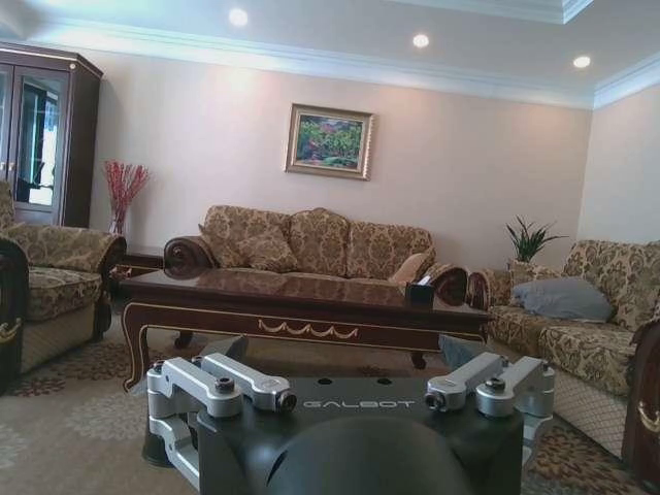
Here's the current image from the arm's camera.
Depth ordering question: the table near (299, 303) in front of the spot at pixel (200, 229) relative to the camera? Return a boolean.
True
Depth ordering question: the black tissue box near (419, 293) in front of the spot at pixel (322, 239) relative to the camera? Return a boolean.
True
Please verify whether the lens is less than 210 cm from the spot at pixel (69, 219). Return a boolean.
False
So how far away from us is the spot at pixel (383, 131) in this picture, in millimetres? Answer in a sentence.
The distance between the lens and the spot at pixel (383, 131) is 3872 mm.
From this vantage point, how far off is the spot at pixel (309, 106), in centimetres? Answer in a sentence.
The spot at pixel (309, 106) has a depth from the camera of 381.0 cm.
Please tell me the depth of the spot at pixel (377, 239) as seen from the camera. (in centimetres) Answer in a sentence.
Looking through the camera, the spot at pixel (377, 239) is about 359.4 cm away.
